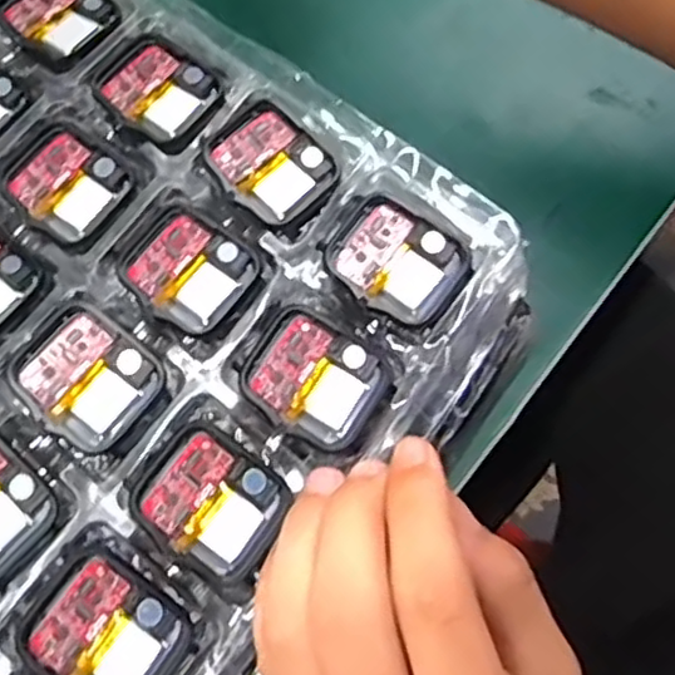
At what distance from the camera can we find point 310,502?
226 millimetres

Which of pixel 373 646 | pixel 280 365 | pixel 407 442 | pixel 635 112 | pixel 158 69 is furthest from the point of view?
pixel 635 112

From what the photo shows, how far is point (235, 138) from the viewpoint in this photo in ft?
0.86

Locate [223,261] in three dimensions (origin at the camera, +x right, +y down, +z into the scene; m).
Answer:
(-0.039, -0.026, 0.256)

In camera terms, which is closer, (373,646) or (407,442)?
(373,646)

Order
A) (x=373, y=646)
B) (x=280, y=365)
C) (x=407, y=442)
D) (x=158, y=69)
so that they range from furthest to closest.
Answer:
(x=158, y=69) > (x=280, y=365) > (x=407, y=442) > (x=373, y=646)

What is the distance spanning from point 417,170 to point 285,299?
64 millimetres

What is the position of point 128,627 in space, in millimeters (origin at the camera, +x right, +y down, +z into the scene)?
(-62, 85, 225)

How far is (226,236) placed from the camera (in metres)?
0.26

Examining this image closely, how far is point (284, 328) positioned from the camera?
25.3cm

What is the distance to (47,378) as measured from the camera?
23.5cm

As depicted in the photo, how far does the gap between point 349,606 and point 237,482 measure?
2.29 inches

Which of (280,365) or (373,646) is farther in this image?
(280,365)

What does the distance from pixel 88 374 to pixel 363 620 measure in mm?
113

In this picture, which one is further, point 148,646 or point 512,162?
point 512,162

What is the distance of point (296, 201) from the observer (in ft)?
0.87

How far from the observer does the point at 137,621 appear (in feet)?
0.74

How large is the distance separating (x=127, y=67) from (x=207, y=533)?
17.1 cm

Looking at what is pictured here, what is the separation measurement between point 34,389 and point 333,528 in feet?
0.34

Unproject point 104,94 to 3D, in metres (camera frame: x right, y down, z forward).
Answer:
(-0.087, -0.091, 0.268)

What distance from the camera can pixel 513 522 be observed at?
1049mm

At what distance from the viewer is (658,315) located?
0.64 meters

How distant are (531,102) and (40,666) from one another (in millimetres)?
340
